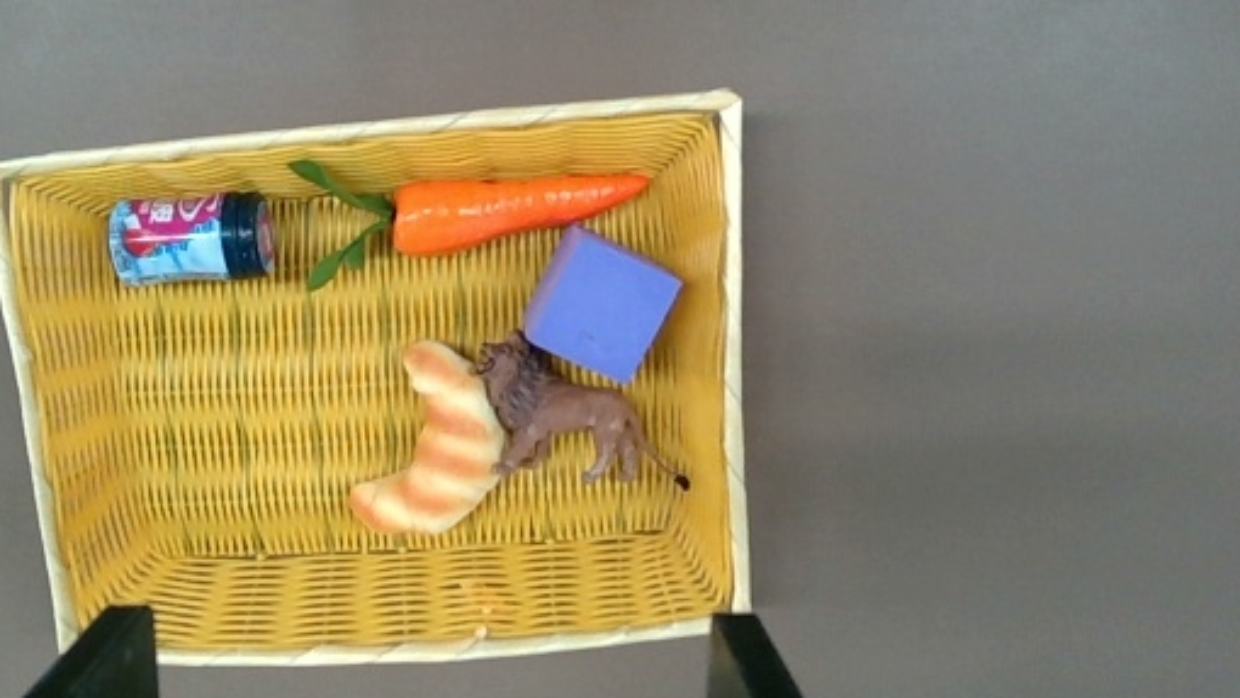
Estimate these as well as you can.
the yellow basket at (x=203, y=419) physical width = 38.0 centimetres.
